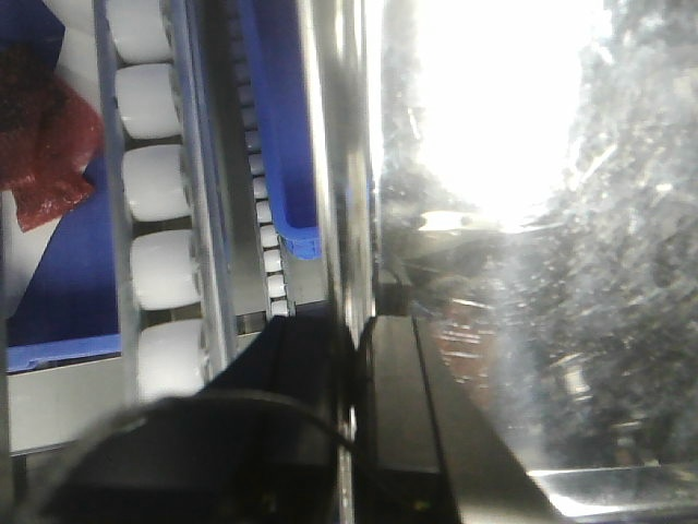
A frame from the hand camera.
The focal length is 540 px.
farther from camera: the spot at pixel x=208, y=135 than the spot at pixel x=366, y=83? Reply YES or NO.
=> YES
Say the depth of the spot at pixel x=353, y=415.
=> Looks like 9.5 centimetres.
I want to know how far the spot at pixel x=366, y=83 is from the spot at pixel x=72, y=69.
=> Approximately 75.5 centimetres.
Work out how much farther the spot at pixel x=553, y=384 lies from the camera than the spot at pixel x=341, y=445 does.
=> The gap is 8.8 centimetres.
